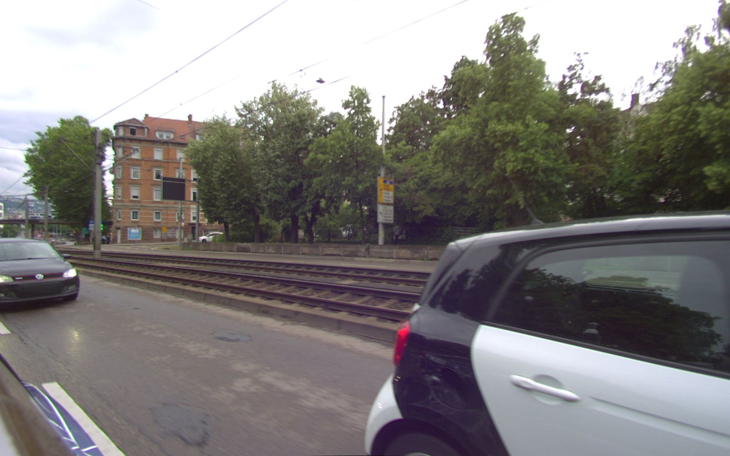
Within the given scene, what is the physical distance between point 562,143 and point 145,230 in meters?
63.7

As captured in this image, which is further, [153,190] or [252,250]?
[153,190]

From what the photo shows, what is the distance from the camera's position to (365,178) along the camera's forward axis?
25439 millimetres

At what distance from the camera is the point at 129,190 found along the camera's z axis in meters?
62.3

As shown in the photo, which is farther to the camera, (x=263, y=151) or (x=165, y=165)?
(x=165, y=165)

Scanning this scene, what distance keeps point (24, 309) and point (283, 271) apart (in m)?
7.28

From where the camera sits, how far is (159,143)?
210ft

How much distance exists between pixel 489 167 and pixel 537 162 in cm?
287

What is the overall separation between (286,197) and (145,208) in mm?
45671

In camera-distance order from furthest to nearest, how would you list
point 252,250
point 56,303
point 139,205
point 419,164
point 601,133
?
point 139,205, point 252,250, point 419,164, point 601,133, point 56,303

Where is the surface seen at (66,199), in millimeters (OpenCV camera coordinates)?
(-54226, -4840, 70283)

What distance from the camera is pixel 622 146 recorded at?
20.4m

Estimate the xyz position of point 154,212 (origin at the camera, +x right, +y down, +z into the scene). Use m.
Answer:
(-34.67, -2.41, 64.20)

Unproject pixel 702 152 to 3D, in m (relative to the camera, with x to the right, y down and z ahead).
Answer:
(15.01, -3.17, 16.59)

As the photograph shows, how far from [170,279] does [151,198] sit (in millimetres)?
60185

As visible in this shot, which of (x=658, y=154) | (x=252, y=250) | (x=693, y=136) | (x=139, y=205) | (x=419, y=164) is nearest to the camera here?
(x=693, y=136)

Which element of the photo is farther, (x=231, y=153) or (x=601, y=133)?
(x=231, y=153)

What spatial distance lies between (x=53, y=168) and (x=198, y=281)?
76.1 m

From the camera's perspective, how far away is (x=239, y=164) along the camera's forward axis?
120 feet

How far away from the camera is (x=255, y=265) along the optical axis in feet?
49.4

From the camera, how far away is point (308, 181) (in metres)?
28.0

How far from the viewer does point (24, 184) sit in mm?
70356

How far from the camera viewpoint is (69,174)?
65587 mm
